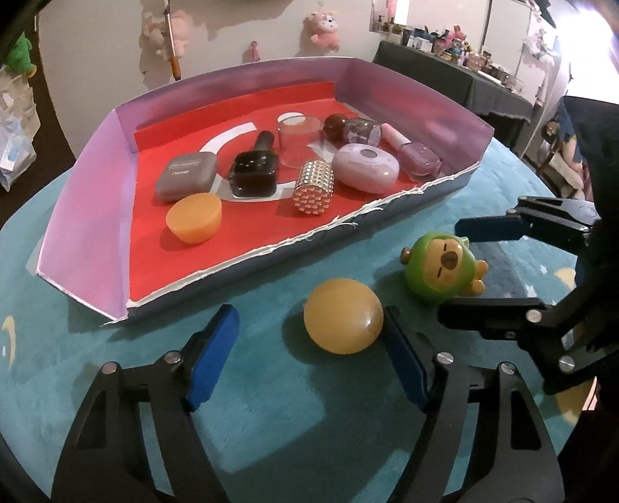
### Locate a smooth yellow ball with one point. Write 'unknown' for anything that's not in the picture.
(342, 315)

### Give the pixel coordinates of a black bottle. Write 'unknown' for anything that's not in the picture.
(253, 172)

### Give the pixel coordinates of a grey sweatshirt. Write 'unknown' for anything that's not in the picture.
unknown

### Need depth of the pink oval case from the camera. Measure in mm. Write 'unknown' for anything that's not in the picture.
157

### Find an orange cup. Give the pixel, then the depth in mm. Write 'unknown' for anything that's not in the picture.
(194, 217), 129 millimetres

